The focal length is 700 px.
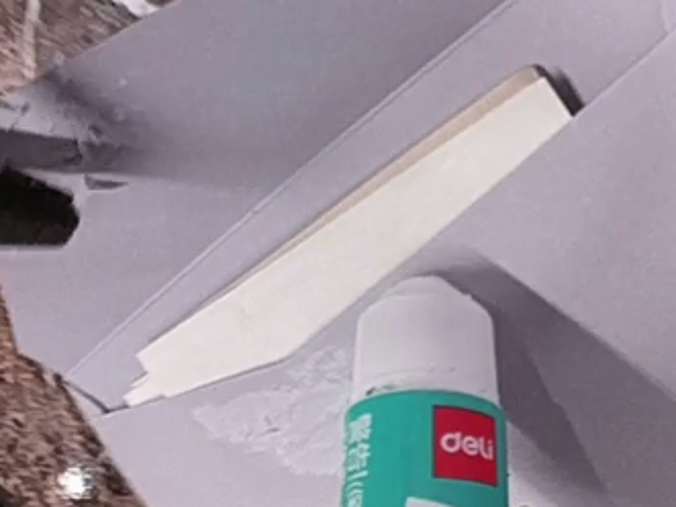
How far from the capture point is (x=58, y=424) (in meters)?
0.245

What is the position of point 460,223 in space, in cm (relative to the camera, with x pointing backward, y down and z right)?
(-11.4, -0.5, 2.0)

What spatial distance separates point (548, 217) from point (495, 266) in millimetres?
12

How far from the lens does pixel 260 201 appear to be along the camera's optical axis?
0.439ft

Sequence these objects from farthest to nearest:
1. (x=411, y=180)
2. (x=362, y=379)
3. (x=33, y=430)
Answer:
(x=33, y=430), (x=411, y=180), (x=362, y=379)

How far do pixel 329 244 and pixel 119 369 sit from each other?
7.2cm

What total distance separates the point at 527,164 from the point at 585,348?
31mm

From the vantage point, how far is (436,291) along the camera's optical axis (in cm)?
10.3

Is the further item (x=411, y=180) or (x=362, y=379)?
(x=411, y=180)

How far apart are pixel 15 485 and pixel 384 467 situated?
240mm

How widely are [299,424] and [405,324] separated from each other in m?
0.053

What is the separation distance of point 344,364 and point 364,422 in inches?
1.58

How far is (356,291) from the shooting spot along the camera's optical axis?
5.02 inches

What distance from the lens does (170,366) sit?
0.516ft

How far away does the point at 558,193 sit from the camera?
0.103m

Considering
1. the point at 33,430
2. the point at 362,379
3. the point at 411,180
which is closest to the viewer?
the point at 362,379

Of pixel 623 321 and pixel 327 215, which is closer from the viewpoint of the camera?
pixel 623 321

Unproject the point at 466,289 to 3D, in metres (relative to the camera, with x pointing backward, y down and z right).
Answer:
(-0.113, 0.006, 0.021)

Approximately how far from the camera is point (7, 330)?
25.2 cm

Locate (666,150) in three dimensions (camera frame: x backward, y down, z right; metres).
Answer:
(-0.093, -0.014, 0.048)

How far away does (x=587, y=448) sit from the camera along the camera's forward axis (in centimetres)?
11.0

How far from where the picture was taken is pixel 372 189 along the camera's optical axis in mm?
123
